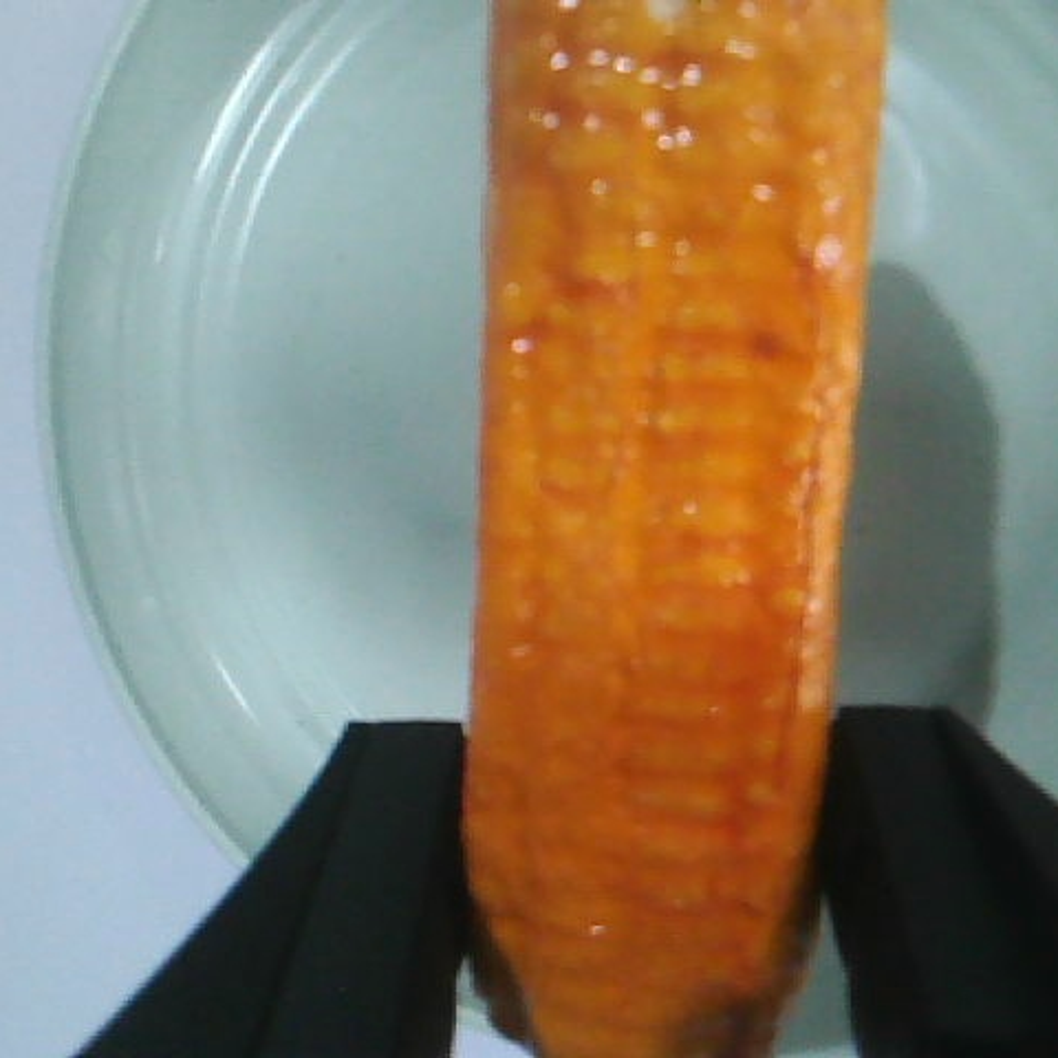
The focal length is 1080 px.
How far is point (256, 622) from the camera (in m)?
0.198
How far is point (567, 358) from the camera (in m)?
0.094
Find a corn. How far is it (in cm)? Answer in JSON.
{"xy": [682, 144], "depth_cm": 9.0}
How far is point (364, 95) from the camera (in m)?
0.186
